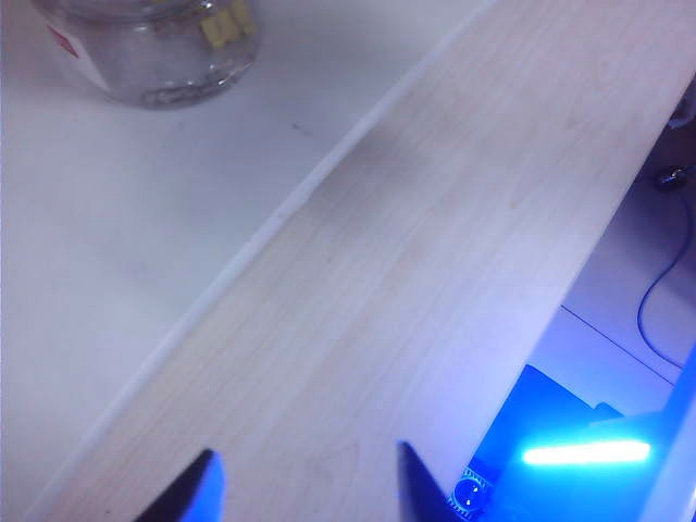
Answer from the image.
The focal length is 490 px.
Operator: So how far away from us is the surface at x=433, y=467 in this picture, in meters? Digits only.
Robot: 0.27
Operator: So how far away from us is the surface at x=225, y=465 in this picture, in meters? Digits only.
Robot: 0.26
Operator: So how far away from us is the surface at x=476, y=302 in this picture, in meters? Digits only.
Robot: 0.30
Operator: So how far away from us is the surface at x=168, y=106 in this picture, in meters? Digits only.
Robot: 0.24
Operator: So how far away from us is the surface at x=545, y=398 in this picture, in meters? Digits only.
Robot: 0.90
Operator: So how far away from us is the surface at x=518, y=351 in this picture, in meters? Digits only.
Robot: 0.29
